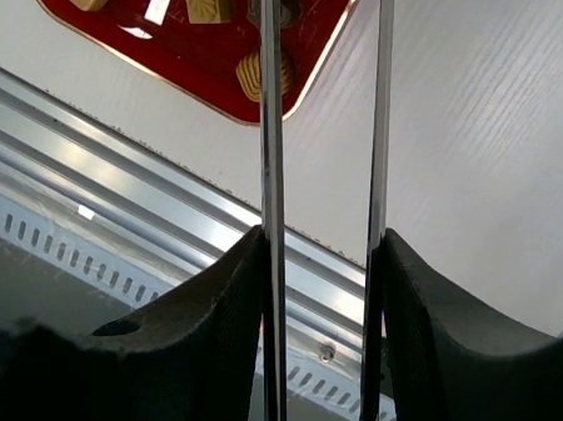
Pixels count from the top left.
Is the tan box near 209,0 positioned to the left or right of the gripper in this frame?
From the hand's current position, the tan box near 209,0 is to the left.
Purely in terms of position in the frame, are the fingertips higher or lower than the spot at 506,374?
In the frame, the fingertips appear higher than the spot at 506,374.
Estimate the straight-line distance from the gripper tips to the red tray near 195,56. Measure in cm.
From the end effector fingertips to the red tray near 195,56 it is 17.7 centimetres.
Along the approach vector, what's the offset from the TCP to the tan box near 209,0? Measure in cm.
Along where the gripper points, the separation between its tips and the tan box near 209,0 is 15.1 centimetres.
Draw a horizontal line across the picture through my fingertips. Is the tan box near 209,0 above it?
Yes.
